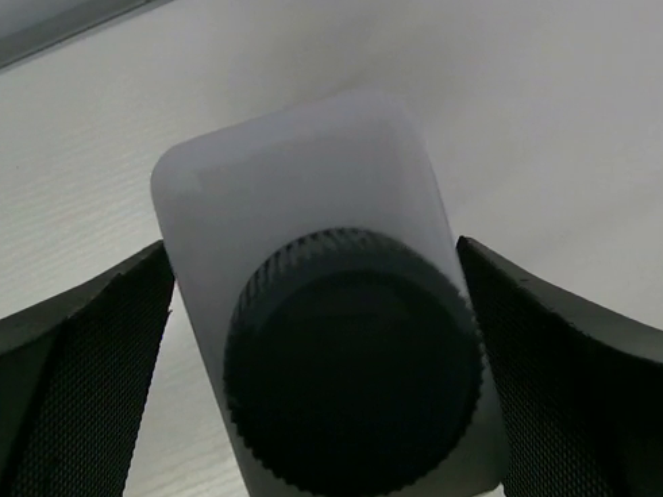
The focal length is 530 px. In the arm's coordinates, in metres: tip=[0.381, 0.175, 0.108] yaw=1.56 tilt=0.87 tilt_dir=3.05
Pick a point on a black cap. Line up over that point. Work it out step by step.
Black cap: at (355, 355)
Spot straight below the gripper: (312, 250)
Error right in the picture ≈ -0.001 m
Error up in the picture ≈ -0.003 m
Picture right, in the arm's axes = (cos(yaw), sin(yaw)) = (cos(1.56), sin(1.56)) = (0.011, 1.000)
Picture up, in the arm's axes = (-sin(yaw), cos(yaw)) = (-1.000, 0.011)
Move = error right × picture right + error up × picture up = -0.001 × (0.011, 1.000) + (-0.003) × (-1.000, 0.011) = (0.003, -0.001) m
Goal = tip + move = (0.381, 0.175) + (0.003, -0.001) = (0.384, 0.174) m
Distance to move = √(0.003² + (-0.001)²) = 0.003 m
Lined up before moving (within 0.02 m)? 0.003 < 0.02, so yes
